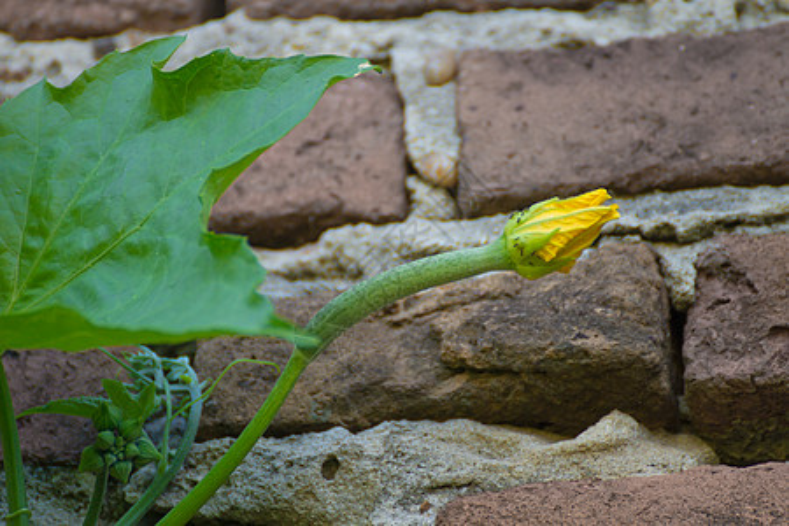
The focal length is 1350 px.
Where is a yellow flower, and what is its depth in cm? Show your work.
Location: (556, 232)
Edges: (511, 258), (616, 206)
Apparent span = sqrt((616 - 511)**2 + (258 - 206)**2) = 117 px
Actual span ~ 4.5 cm
Depth = focal length * actual span / apparent span = 1350 * 4.5 / 117 = 51.9 cm
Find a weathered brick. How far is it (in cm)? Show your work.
Location: (476, 356)
Edges: (199, 374), (665, 332)
Apparent span = sqrt((665 - 199)**2 + (374 - 332)**2) = 468 px
Actual span ~ 21.4 cm
Depth = focal length * actual span / apparent span = 1350 * 21.4 / 468 = 61.7 cm
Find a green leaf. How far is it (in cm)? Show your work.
Location: (67, 407)
Edges: (18, 414), (106, 400)
Apparent span = sqrt((106 - 18)**2 + (414 - 400)**2) = 89 px
Actual span ~ 3.7 cm
Depth = focal length * actual span / apparent span = 1350 * 3.7 / 89 = 56.1 cm
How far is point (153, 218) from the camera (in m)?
0.513
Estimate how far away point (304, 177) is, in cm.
70.1
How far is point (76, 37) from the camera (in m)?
0.784
